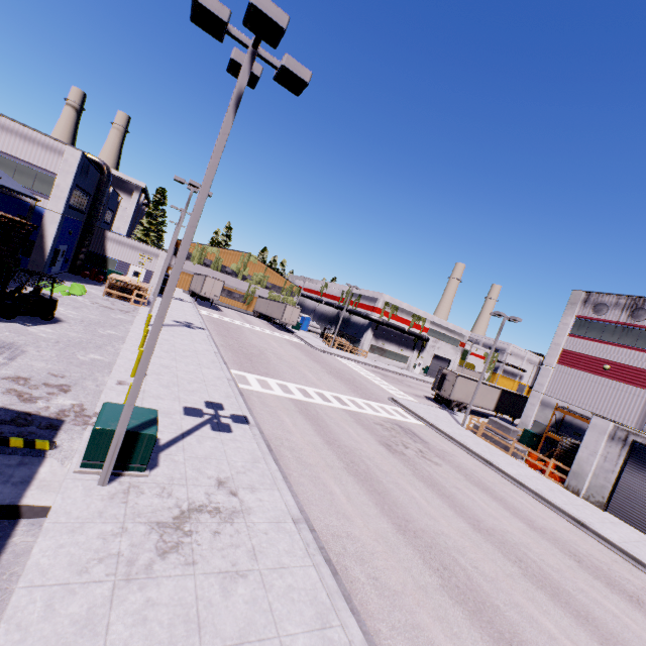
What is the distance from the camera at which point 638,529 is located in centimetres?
1714

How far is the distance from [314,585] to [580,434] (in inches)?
1164

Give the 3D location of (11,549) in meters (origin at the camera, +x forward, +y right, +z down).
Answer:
(5.58, -5.38, 3.92)

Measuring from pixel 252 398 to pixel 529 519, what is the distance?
1365cm

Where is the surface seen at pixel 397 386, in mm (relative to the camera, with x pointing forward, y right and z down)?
(37562, 8628, 7336)

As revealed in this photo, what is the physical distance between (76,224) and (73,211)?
2.57m

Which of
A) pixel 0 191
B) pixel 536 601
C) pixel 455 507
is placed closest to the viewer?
pixel 536 601

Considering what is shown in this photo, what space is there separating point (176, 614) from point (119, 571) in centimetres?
120

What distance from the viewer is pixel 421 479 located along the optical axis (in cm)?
1405

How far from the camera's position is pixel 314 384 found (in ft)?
78.7

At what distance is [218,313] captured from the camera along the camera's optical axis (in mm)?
42906

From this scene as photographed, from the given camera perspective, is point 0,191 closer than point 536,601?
No

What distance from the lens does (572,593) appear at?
9.90m

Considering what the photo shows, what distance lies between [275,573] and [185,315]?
1099 inches

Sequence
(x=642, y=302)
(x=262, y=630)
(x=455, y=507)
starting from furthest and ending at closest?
(x=642, y=302)
(x=455, y=507)
(x=262, y=630)

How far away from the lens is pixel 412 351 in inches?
2295

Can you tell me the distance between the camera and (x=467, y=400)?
114 feet

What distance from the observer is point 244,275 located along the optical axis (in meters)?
60.1

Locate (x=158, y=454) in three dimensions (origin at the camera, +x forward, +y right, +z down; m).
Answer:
(8.73, -4.43, 3.56)

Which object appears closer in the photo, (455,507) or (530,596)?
(530,596)

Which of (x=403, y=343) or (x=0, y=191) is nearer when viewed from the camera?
(x=0, y=191)

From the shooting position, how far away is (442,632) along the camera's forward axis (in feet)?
22.3

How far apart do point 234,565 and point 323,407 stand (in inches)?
515
